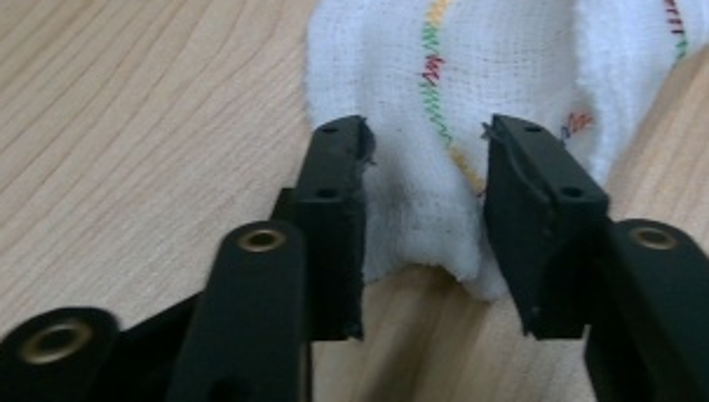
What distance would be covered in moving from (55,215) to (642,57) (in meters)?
0.130

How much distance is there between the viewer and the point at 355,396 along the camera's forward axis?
100 mm

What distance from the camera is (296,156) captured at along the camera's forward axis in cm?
11.6

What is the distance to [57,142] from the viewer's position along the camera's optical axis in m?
0.121

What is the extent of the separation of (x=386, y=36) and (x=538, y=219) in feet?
0.198

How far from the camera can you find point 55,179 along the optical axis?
0.118 m

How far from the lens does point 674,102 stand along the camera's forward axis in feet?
0.377

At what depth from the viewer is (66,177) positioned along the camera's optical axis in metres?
0.118

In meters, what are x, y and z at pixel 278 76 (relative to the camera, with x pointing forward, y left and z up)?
(0.123, 0.018, 0.030)

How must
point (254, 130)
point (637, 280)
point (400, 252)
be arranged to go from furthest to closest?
point (254, 130)
point (400, 252)
point (637, 280)

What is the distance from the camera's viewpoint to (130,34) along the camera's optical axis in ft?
0.423

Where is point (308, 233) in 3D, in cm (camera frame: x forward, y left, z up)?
(7.5, 0.6, -0.5)

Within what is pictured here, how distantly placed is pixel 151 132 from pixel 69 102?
0.022 m

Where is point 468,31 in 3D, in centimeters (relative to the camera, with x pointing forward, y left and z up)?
(11.2, -2.6, 3.9)

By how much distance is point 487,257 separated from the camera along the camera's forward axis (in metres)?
0.096

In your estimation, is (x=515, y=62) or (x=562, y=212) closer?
(x=562, y=212)

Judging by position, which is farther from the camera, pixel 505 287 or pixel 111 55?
pixel 111 55

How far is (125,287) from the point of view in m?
0.109

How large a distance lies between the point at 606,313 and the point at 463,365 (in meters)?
0.038

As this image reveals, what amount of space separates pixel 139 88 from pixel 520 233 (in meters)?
0.095

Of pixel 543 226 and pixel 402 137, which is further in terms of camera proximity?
pixel 402 137

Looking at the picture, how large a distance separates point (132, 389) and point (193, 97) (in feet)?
0.252

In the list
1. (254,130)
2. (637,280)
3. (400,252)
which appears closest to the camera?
(637,280)
